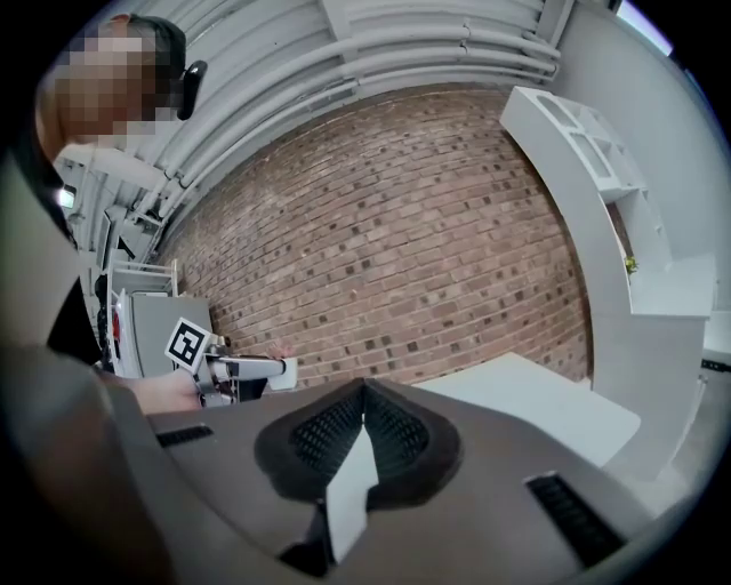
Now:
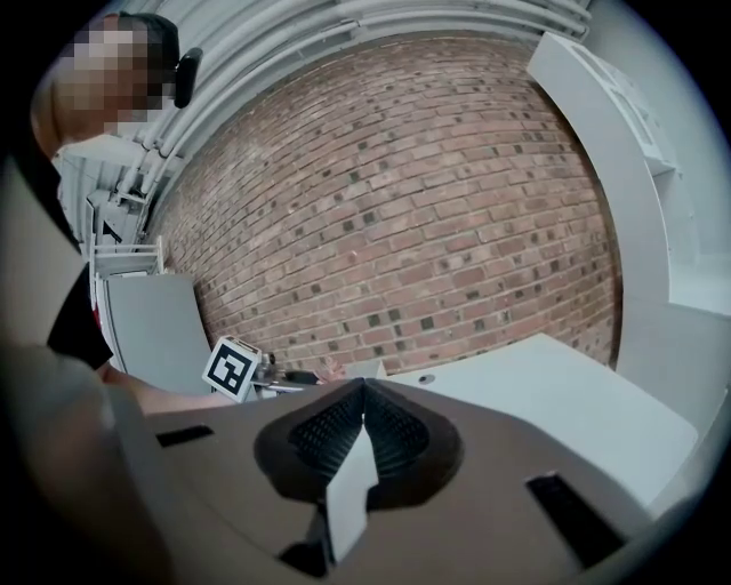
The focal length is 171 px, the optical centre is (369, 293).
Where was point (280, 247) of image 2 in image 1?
[293, 283]
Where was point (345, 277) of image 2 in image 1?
[347, 310]
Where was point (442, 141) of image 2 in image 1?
[424, 200]
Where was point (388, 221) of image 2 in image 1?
[381, 267]
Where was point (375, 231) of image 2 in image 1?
[370, 274]
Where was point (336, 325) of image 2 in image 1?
[339, 348]
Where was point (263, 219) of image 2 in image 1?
[279, 259]
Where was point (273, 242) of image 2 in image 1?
[287, 279]
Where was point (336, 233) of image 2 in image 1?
[340, 275]
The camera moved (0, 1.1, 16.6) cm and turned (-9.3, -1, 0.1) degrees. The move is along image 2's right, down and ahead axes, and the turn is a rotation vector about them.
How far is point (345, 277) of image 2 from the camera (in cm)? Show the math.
In image 1: (347, 310)
Lens distortion: small
With the camera's turn undone = (347, 310) rotated by (9.3, 1, -0.1) degrees = (350, 282)
Parallax in x = 350 - 345 = 5 px, too small to triangulate
Depth by eye ≈ 61.1 cm
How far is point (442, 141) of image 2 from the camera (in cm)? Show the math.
In image 1: (424, 200)
Lens distortion: too large to triangulate
Depth by eye ≈ 47.7 cm
